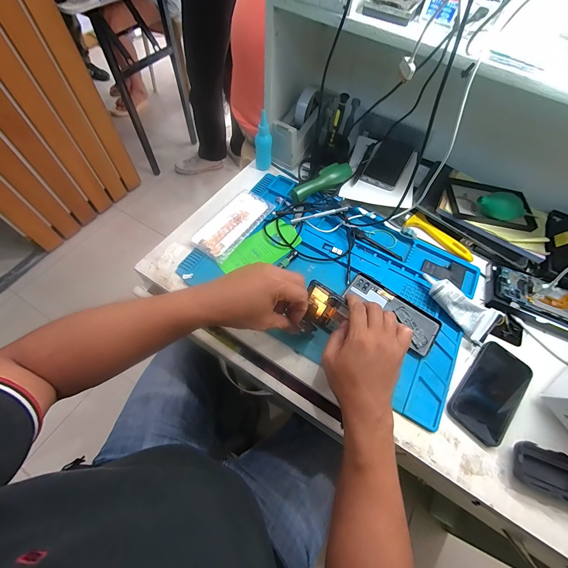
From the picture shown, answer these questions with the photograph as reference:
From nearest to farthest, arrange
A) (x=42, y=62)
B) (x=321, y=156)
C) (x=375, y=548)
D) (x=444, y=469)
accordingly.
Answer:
(x=375, y=548)
(x=444, y=469)
(x=321, y=156)
(x=42, y=62)

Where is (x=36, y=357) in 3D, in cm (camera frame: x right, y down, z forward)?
(-26.8, 8.0, 29.3)

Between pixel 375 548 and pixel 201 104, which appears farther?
pixel 201 104

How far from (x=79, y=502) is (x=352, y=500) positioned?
0.872 feet

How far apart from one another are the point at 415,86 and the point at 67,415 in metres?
1.53

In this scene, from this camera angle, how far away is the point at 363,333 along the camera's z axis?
33.7 centimetres

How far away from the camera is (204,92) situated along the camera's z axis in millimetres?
1327

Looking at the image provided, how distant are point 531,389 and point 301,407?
14.00 inches

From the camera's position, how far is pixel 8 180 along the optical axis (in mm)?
1080

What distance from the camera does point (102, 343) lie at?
31.9 cm

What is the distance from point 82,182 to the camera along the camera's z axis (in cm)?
132.2

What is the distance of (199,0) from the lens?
3.290 feet

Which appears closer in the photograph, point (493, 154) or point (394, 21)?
point (394, 21)

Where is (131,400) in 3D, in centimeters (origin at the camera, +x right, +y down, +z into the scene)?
(-30.9, 23.5, 54.8)

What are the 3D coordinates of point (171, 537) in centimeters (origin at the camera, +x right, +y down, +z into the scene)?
(-10.6, 23.7, 25.3)

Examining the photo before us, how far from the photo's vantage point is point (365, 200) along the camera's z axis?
0.56 m

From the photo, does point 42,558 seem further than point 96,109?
No

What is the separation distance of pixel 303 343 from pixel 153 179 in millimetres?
1585

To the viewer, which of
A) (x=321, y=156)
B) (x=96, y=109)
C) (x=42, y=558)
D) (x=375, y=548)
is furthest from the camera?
(x=96, y=109)

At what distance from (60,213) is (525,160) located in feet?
5.85

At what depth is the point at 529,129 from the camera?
575 millimetres

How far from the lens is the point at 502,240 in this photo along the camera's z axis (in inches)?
20.46

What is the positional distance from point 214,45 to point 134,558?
1570 millimetres
